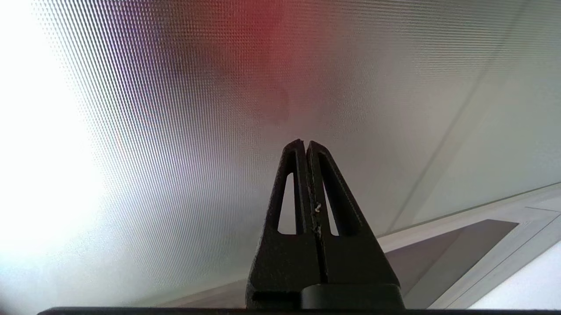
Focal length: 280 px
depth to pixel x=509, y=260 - 49 cm.
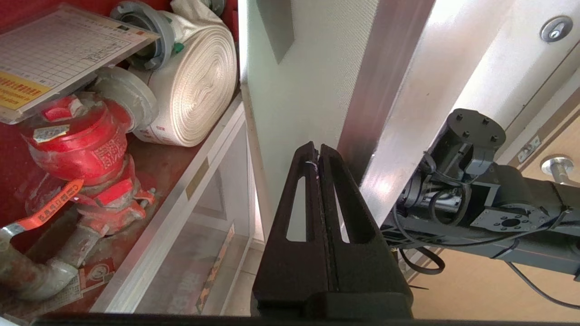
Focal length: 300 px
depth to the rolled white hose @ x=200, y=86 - 60 cm.
